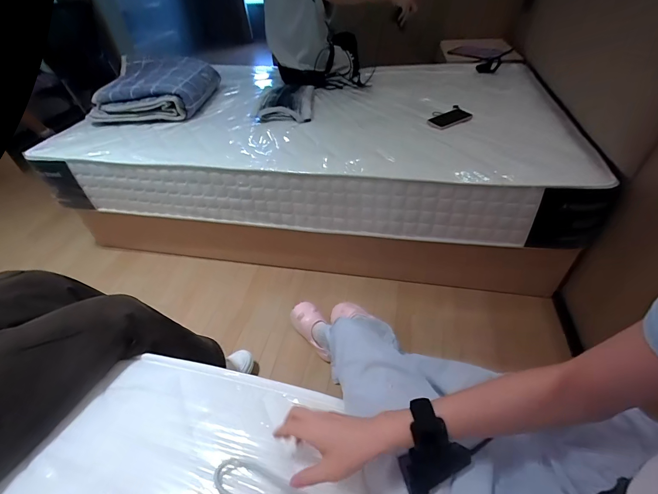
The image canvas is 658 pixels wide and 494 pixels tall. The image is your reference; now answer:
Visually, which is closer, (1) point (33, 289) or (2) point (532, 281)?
(1) point (33, 289)

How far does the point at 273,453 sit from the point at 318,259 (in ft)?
2.936

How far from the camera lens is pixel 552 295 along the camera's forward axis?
1.162m

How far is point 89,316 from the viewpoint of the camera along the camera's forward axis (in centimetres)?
55.5

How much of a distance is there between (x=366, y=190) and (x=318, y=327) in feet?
1.497

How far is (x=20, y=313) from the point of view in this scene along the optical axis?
638 mm

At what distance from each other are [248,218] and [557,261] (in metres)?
1.079

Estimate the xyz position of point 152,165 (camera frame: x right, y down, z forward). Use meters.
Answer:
(-0.604, -0.280, 1.129)

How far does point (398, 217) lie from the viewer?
1050 mm

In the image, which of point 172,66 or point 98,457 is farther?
point 172,66

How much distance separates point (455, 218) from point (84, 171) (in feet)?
4.307

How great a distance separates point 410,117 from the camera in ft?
3.945

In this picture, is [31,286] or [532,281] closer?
[31,286]

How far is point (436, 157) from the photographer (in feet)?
3.328

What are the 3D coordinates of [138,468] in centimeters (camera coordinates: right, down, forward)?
(-25.8, 30.0, 44.7)

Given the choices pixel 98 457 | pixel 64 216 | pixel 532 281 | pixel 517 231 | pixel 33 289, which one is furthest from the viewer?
pixel 64 216

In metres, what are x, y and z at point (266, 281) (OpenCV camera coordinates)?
(-0.259, 0.143, 1.360)

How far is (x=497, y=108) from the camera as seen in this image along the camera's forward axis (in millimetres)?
1202

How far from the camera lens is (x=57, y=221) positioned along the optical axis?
1.801m

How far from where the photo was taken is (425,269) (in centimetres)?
124.6

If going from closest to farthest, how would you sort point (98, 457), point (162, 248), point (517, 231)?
point (98, 457)
point (517, 231)
point (162, 248)

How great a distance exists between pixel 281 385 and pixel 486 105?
1.193m

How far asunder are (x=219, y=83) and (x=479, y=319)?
63.01 inches
